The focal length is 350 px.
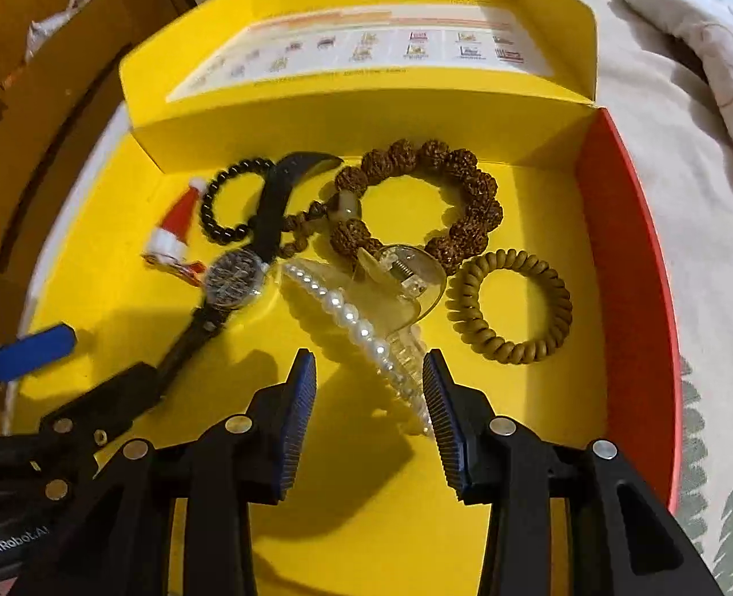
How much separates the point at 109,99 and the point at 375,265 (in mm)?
1118

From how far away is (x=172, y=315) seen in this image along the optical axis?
193mm

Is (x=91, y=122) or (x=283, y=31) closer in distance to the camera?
(x=283, y=31)

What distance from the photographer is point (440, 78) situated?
166 mm

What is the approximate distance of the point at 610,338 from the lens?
0.139m

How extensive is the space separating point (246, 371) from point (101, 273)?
0.148m

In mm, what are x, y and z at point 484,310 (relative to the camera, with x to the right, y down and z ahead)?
(56, 7, 161)

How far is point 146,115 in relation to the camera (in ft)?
0.692

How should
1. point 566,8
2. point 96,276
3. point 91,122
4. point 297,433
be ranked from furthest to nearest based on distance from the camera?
point 91,122 → point 96,276 → point 566,8 → point 297,433

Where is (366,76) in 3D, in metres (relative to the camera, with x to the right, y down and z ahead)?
(0.000, -0.127, 0.176)

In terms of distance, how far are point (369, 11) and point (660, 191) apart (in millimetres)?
298

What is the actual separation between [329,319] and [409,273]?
5.4 cm

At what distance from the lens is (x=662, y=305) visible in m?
0.098

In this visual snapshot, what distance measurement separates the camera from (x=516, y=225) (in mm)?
178

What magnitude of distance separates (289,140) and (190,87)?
0.110 metres

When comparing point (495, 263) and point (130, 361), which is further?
point (130, 361)

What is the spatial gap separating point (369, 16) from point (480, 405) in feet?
1.054

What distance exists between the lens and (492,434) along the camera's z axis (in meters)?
0.076

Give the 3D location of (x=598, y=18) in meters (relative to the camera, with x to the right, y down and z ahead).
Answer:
(0.277, -0.321, 0.247)

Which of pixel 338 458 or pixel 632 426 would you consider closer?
pixel 632 426

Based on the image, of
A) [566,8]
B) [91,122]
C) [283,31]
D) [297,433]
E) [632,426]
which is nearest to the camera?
[297,433]

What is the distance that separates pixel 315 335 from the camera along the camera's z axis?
17.1 cm

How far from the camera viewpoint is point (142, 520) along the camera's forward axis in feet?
0.153
